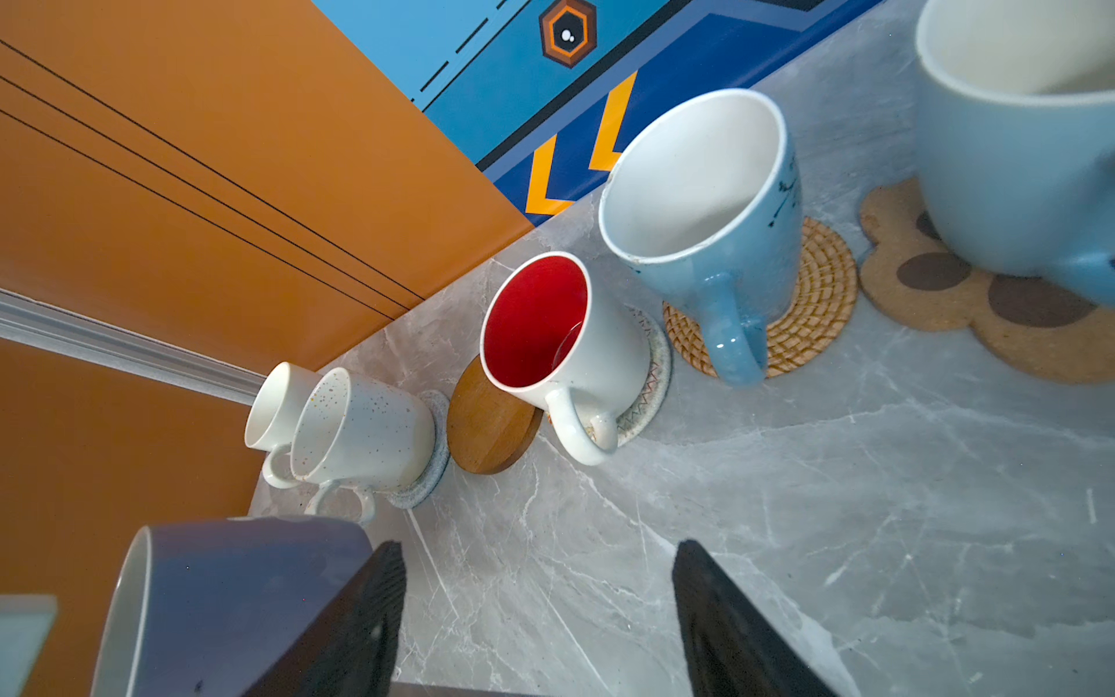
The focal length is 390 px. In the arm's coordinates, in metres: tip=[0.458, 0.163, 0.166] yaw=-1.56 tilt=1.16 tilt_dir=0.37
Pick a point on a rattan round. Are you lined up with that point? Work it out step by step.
Rattan round: pixel (815, 295)
Where the gripper would land, going straight down: (729, 579)
Offset right in the image ≈ 0.080 m
Offset up in the image ≈ 0.125 m
Image right, in the arm's axes = (cos(yaw), sin(yaw)) = (cos(-1.56), sin(-1.56)) = (0.011, -1.000)
Image up, in the arm's axes = (-sin(yaw), cos(yaw)) = (1.000, 0.011)
Move = offset right × image right + offset up × image up = 0.080 × (0.011, -1.000) + 0.125 × (1.000, 0.011) = (0.126, -0.079) m
Target = tip + move = (0.458, 0.163) + (0.126, -0.079) = (0.584, 0.084) m
Distance to move = √(0.126² + (-0.079)²) = 0.149 m
Lined up (within 0.02 m)? 0.149 ≥ 0.02, so no
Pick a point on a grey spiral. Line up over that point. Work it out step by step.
Grey spiral: pixel (431, 465)
Where the gripper would land, going straight down: (729, 579)
Offset right in the image ≈ -0.242 m
Offset up in the image ≈ 0.095 m
Image right, in the arm's axes = (cos(yaw), sin(yaw)) = (cos(-1.56), sin(-1.56)) = (0.011, -1.000)
Image up, in the arm's axes = (-sin(yaw), cos(yaw)) = (1.000, 0.011)
Move = offset right × image right + offset up × image up = -0.242 × (0.011, -1.000) + 0.095 × (1.000, 0.011) = (0.092, 0.243) m
Target = tip + move = (0.458, 0.163) + (0.092, 0.243) = (0.550, 0.406) m
Distance to move = √(0.092² + 0.243²) = 0.260 m
Already lined up (within 0.02 m)? 0.260 ≥ 0.02, so no
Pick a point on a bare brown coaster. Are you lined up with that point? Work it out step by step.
Bare brown coaster: pixel (488, 423)
Where the gripper would land, going straight down: (729, 579)
Offset right in the image ≈ -0.165 m
Offset up in the image ≈ 0.113 m
Image right, in the arm's axes = (cos(yaw), sin(yaw)) = (cos(-1.56), sin(-1.56)) = (0.011, -1.000)
Image up, in the arm's axes = (-sin(yaw), cos(yaw)) = (1.000, 0.011)
Move = offset right × image right + offset up × image up = -0.165 × (0.011, -1.000) + 0.113 × (1.000, 0.011) = (0.111, 0.166) m
Target = tip + move = (0.458, 0.163) + (0.111, 0.166) = (0.569, 0.329) m
Distance to move = √(0.111² + 0.166²) = 0.200 m
Lined up (within 0.02 m)? 0.200 ≥ 0.02, so no
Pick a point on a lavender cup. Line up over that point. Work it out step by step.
Lavender cup: pixel (230, 603)
Where the gripper would land, going straight down: (729, 579)
Offset right in the image ≈ -0.134 m
Offset up in the image ≈ -0.008 m
Image right, in the arm's axes = (cos(yaw), sin(yaw)) = (cos(-1.56), sin(-1.56)) = (0.011, -1.000)
Image up, in the arm's axes = (-sin(yaw), cos(yaw)) = (1.000, 0.011)
Move = offset right × image right + offset up × image up = -0.134 × (0.011, -1.000) + (-0.008) × (1.000, 0.011) = (-0.009, 0.134) m
Target = tip + move = (0.458, 0.163) + (-0.009, 0.134) = (0.449, 0.297) m
Distance to move = √((-0.009)² + 0.134²) = 0.134 m
Already lined up (within 0.02 m)? 0.134 ≥ 0.02, so no
